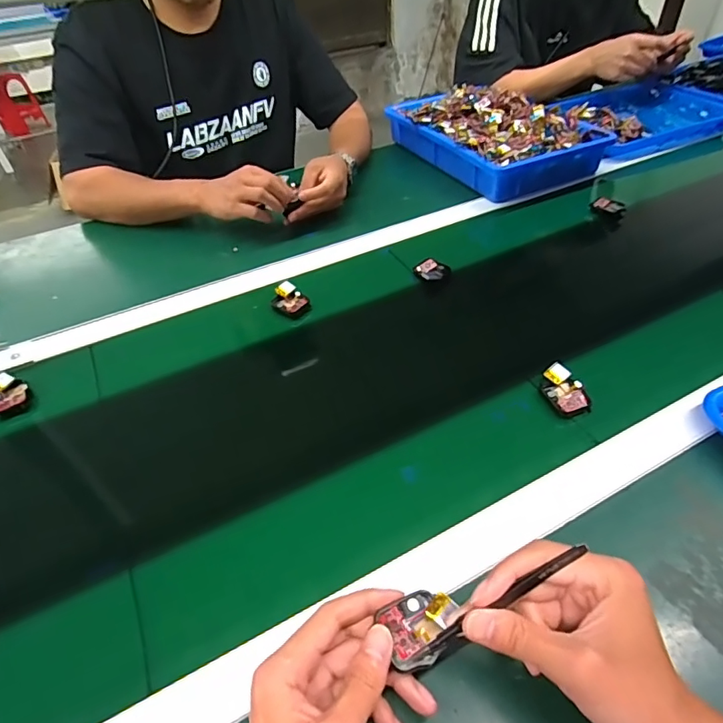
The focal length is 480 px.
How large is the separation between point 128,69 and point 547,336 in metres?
1.358

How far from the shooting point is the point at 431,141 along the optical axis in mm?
840

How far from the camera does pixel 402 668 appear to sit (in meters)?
0.281

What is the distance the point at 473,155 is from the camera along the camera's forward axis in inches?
29.86

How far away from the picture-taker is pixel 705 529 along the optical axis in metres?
0.387

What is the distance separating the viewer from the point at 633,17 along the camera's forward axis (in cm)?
116.4

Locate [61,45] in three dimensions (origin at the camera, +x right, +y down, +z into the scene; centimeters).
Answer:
(-45.9, -48.3, 73.8)

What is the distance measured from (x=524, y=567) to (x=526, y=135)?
72.3cm

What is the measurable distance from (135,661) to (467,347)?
3.948ft

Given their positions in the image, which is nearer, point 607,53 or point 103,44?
point 103,44

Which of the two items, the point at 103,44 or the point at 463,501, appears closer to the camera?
the point at 463,501

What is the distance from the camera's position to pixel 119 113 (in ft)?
2.533

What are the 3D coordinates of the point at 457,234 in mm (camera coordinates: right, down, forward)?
(150, -198, 751)

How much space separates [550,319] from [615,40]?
2.742 feet

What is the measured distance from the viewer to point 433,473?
46.2 cm

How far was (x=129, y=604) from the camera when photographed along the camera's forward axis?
1.201ft

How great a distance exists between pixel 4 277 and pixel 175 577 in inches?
21.62

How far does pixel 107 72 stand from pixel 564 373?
0.815 m

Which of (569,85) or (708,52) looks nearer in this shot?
(569,85)

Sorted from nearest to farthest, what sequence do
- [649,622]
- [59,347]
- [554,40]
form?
[649,622] < [59,347] < [554,40]

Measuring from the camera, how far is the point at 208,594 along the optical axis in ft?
1.280

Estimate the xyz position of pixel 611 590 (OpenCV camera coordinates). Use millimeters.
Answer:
(140, 128, 270)

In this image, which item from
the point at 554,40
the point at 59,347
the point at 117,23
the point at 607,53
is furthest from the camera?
the point at 554,40
